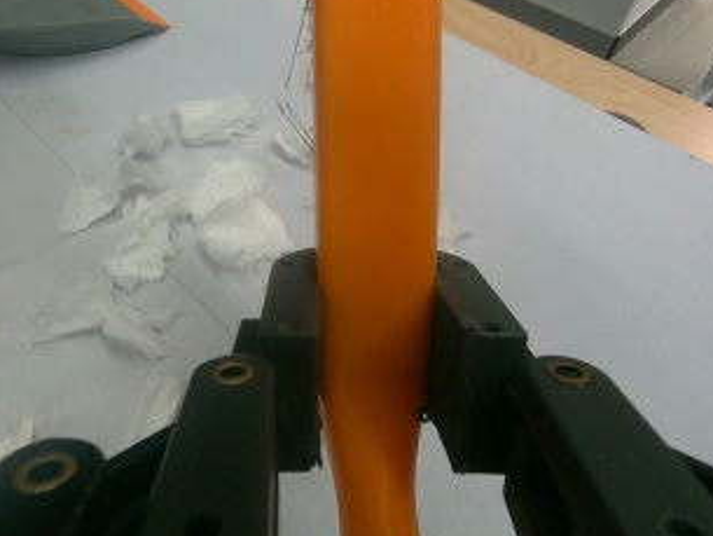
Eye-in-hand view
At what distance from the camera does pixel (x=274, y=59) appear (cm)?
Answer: 37.6 cm.
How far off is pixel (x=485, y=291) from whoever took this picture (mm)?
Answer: 91 mm.
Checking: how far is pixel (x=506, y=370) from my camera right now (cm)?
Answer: 7.7 cm.
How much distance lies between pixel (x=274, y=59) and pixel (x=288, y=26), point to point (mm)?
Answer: 48 mm.
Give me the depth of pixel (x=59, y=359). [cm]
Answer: 22.5 cm.
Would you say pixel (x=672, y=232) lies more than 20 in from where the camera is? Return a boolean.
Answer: False
